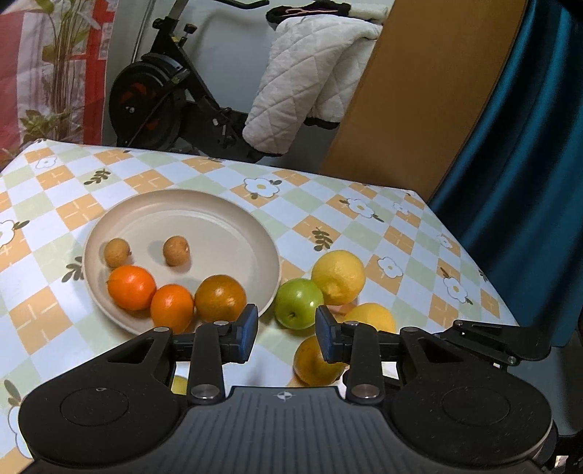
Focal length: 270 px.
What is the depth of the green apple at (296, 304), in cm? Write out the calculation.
Actual size ≈ 4.7 cm
Opposite edges: (287, 327), (308, 279)
Size in pixels = sqrt((308 - 287)^2 + (327 - 279)^2) = 52 px
Distance = focal length * actual size / size in pixels = 270 * 4.7 / 52 = 24.4 cm
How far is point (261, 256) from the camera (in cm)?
29.3
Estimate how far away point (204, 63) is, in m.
1.098
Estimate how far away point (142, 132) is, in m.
1.078
